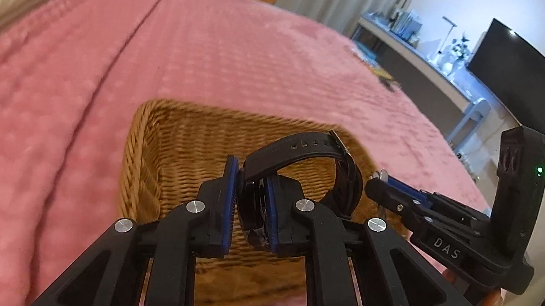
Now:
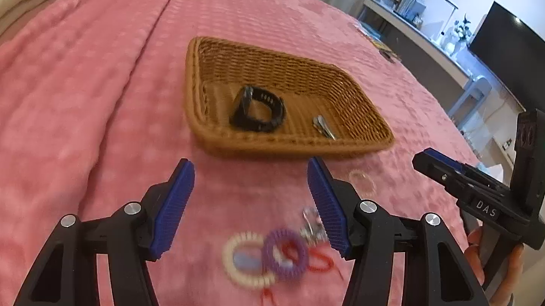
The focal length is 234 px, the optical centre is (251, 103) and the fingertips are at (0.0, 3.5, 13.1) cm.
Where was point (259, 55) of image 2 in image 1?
[238, 122]
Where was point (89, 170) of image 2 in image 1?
[22, 302]
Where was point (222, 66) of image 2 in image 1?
[186, 139]
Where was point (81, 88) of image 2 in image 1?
[9, 174]
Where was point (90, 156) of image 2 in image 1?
[18, 284]
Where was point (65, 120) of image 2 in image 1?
out of view
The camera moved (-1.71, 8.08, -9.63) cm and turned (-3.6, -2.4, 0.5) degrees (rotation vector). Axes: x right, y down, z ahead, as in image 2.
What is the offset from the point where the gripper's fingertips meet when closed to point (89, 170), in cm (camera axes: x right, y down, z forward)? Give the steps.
In image 1: (22, 302)
Lens distortion: too large to triangulate
Depth by eye ~ 16.2 cm
Right of the camera ~ -14.2 cm
Down from the camera ~ 5.8 cm
From the fingertips = (right, down, depth) - fingertips = (-14.2, 5.8, 16.2) - (0.0, 3.5, 13.1) = (-14.2, 2.3, 3.1) cm
Between the fingers? no
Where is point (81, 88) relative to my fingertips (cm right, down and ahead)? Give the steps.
In image 1: (9, 174)
Lens distortion: too large to triangulate
Depth by eye ~ 22.7 cm
Right of the camera ~ -20.4 cm
Down from the camera ~ -1.8 cm
From the fingertips = (right, down, depth) - fingertips = (-20.4, -1.8, 22.7) - (0.0, 3.5, 13.1) = (-20.4, -5.3, 9.6) cm
Between the fingers? no
